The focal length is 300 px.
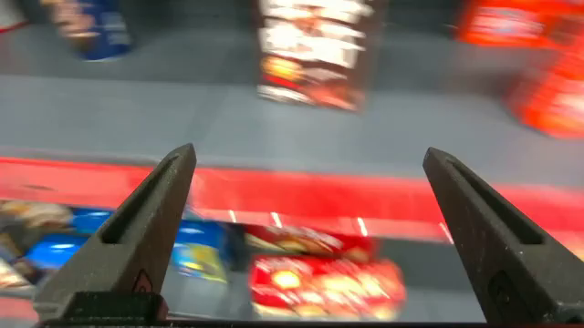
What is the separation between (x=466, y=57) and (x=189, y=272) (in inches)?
21.64

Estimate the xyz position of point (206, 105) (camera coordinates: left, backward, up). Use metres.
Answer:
(0.091, -0.312, 0.063)

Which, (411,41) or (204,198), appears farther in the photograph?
(411,41)

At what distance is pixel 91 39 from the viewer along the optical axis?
0.363m

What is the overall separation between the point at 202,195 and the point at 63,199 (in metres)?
0.139

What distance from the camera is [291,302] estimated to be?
1.505ft

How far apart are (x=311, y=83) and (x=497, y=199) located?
0.240 metres

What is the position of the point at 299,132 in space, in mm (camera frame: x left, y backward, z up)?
(-6, -279, 30)

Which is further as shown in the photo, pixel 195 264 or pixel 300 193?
pixel 195 264

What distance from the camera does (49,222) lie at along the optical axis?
0.571m

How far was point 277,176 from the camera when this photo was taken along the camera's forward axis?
0.244 metres

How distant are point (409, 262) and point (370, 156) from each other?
40.9 centimetres

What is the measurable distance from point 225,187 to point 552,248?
8.40 inches

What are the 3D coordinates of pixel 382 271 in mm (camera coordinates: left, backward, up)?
(-140, -465, -167)

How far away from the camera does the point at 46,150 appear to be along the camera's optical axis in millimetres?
265

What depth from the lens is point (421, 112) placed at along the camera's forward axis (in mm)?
298

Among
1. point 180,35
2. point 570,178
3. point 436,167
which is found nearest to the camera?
point 436,167

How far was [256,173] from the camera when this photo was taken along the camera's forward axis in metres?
0.246

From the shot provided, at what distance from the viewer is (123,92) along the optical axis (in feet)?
1.085

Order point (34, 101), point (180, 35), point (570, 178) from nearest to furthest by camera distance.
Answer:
point (570, 178)
point (34, 101)
point (180, 35)

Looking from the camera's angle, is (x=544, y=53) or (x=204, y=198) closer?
(x=204, y=198)

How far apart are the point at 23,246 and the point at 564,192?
783 millimetres

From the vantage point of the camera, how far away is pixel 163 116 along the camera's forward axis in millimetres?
299
